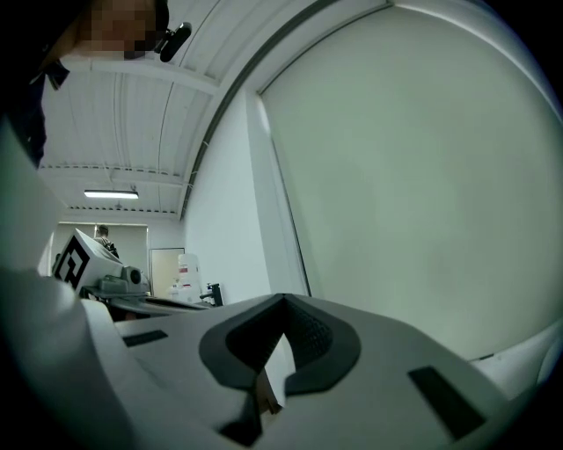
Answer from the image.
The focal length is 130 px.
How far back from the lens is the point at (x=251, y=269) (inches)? About 23.4 in.
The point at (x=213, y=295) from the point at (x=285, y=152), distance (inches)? Around 43.0 in.
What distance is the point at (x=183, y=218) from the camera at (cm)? I'd say 382.6 cm.
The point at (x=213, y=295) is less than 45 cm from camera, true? no
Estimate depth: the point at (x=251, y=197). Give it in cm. 61.9 cm, roughly.
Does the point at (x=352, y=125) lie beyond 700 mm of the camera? no
